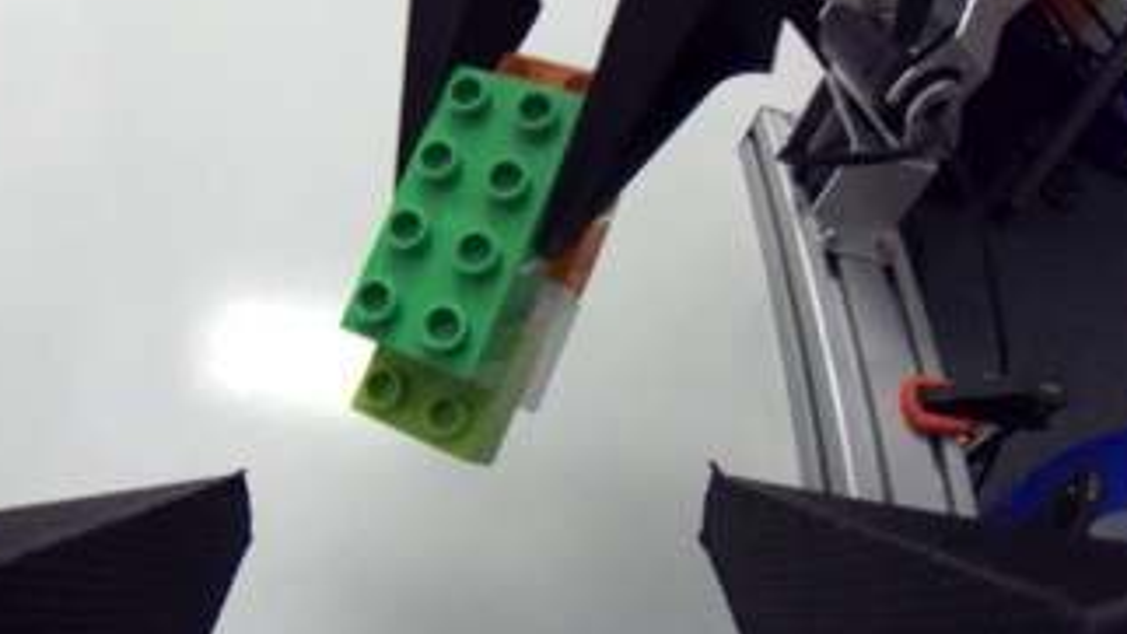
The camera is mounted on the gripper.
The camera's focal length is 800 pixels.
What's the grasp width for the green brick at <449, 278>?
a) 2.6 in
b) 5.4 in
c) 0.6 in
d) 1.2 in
d)
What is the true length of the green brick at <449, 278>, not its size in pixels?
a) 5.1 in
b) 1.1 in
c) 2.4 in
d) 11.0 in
c)
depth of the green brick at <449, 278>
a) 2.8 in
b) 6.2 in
b)
